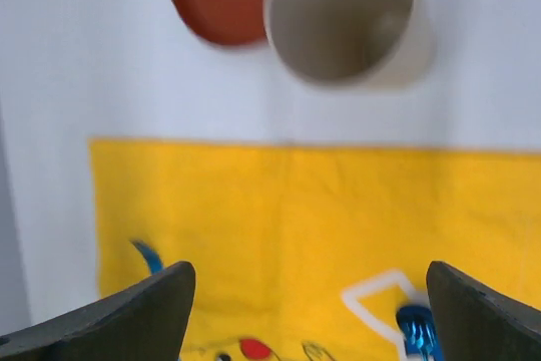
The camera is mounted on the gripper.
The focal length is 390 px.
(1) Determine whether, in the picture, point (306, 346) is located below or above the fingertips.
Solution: Below.
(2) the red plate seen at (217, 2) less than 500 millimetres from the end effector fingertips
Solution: Yep.
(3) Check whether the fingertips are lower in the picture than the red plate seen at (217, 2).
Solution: Yep.
